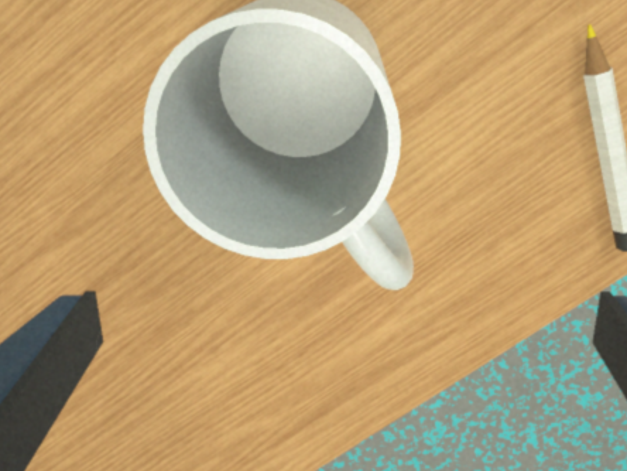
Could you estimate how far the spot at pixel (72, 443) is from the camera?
The spot at pixel (72, 443) sits about 12.8 in away.
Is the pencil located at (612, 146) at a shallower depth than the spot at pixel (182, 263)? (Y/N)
Y
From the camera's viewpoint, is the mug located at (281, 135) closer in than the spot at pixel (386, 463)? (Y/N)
Y
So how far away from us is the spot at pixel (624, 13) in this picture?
It's roughly 9.3 in from the lens.
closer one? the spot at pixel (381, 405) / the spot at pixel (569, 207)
It looks like the spot at pixel (569, 207) is nearer.
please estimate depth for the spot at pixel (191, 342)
It's about 11.8 in away.
